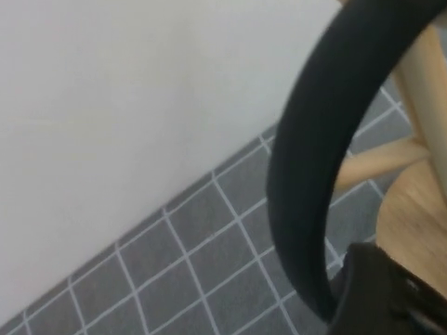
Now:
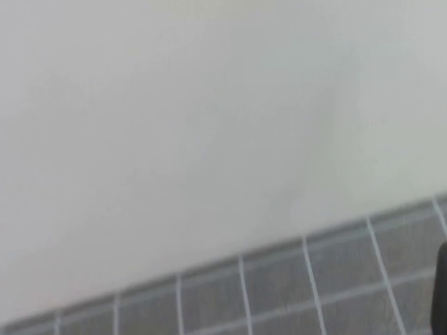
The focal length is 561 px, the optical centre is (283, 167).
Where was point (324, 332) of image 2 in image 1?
[249, 241]
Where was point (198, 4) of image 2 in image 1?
[14, 1]
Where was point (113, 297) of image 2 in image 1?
[68, 279]
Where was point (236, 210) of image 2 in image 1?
[139, 167]
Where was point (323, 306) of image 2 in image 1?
[243, 220]
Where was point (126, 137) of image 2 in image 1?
[7, 140]
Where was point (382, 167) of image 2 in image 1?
[250, 86]
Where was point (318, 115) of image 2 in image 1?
[171, 61]
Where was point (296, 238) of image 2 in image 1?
[205, 173]
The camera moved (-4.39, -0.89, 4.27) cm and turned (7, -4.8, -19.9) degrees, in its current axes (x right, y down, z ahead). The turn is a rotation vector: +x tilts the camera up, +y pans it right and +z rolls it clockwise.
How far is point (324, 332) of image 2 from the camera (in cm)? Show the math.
Same point in image 1: (249, 241)
Lens distortion: small
Corrected for the turn = (249, 241) rotated by (-7, 4.8, 19.9) degrees = (259, 302)
Shift in x = 259 − 324 = -65 px
Pixels from centre = 259 − 283 = -24 px
Depth = (focal length × move right − pixels from centre × move ahead) ÷ shift = (561 × (-4.39) − (-24) × 4.27) ÷ (-65) = (-2462.79 − (-102.48)) ÷ (-65) = -2360.31 ÷ (-65) = 36.3 cm
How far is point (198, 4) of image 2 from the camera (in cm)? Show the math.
Same point in image 1: (14, 1)
Lens distortion: small
Corrected for the turn = (14, 1) rotated by (-7, 4.8, 19.9) degrees = (133, 8)
Shift in x = 133 − 198 = -65 px
Pixels from centre = 133 − 283 = -150 px
Depth = (focal length × move right − pixels from centre × move ahead) ÷ shift = (561 × (-4.39) − (-150) × 4.27) ÷ (-65) = (-2462.79 − (-640.5)) ÷ (-65) = -1822.29 ÷ (-65) = 28.0 cm
